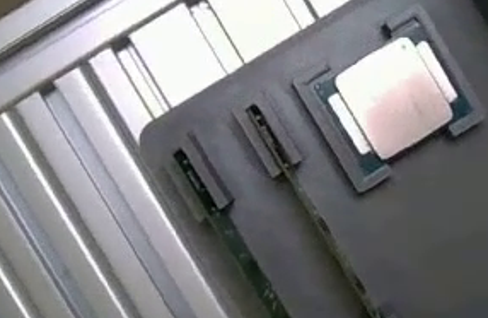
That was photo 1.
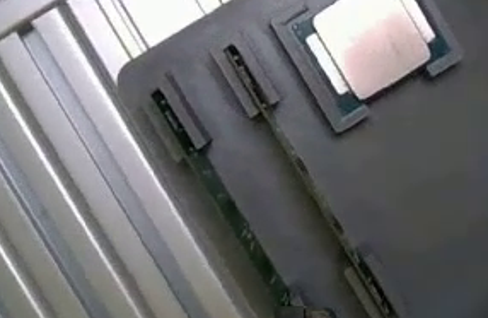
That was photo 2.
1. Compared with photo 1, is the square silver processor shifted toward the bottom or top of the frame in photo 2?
top
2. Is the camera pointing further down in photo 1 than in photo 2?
no
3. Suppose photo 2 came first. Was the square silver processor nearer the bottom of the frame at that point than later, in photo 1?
no
